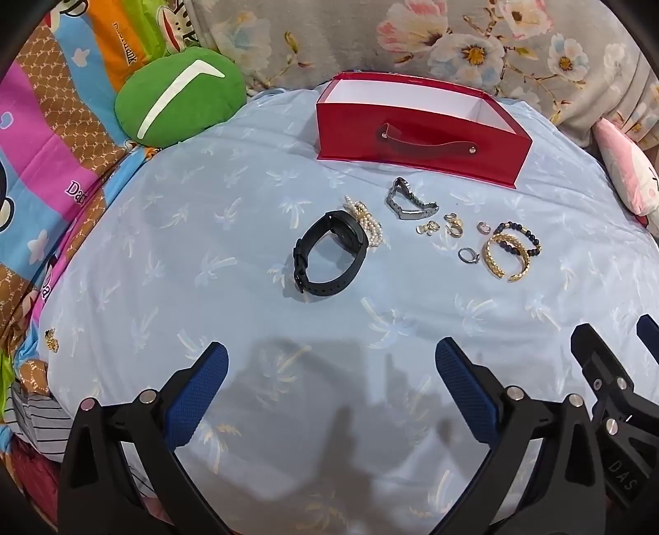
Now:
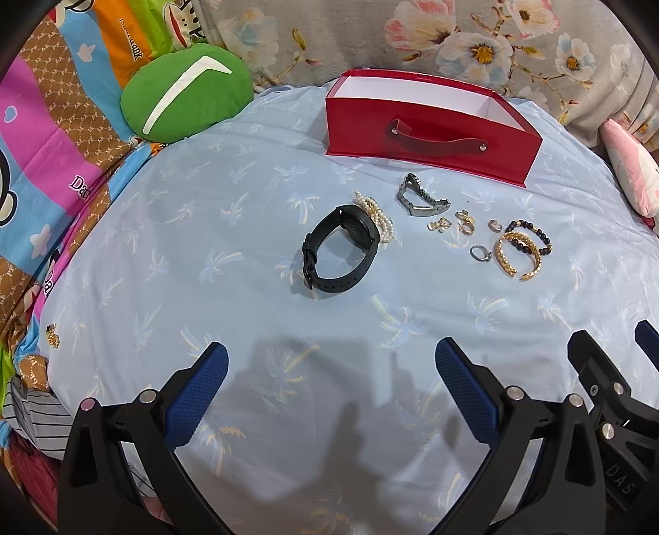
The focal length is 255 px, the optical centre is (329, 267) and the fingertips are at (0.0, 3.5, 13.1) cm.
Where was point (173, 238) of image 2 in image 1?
[168, 242]
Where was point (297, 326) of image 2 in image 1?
[289, 328]
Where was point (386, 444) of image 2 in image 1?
[379, 442]
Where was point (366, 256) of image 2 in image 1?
[355, 260]
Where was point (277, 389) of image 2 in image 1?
[271, 389]
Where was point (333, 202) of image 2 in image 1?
[324, 207]
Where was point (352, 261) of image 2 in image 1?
[342, 265]
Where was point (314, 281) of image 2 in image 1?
[305, 285]
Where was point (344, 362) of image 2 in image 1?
[335, 362]
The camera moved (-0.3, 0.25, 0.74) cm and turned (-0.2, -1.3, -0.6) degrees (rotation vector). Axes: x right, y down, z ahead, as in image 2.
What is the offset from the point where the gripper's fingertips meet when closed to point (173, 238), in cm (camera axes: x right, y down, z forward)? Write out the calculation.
In image 1: (168, 242)
Lens distortion: too large to triangulate
Depth by eye ≈ 27.7 cm
Right of the camera ≈ -19.8 cm
Down from the camera ≈ -3.7 cm
From the fingertips = (right, down, depth) − fingertips = (-19.8, -3.7, 27.7) − (0.0, 3.5, 13.1) = (-19.8, -7.2, 14.6) cm
Would closing now pinch that exact spot? no
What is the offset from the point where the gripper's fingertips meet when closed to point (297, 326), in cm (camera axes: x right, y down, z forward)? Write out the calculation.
In image 1: (289, 328)
Lens distortion: small
With the camera's turn undone = (289, 328) rotated by (0.2, 1.3, 0.6) degrees = (294, 326)
Shift in x = 294 − 297 = -3 px, too small to triangulate
Depth by eye ≈ 20.3 cm
Right of the camera = (x − centre x) × depth / focal length = (297 − 329) × 20.3 / 255 = -2.5 cm
Down from the camera = (y − centre y) × depth / focal length = (326 − 267) × 20.3 / 255 = 4.7 cm
From the fingertips = (right, down, depth) − fingertips = (-2.5, 4.7, 20.3) − (0.0, 3.5, 13.1) = (-2.5, 1.2, 7.2) cm
Would closing now pinch that exact spot? no
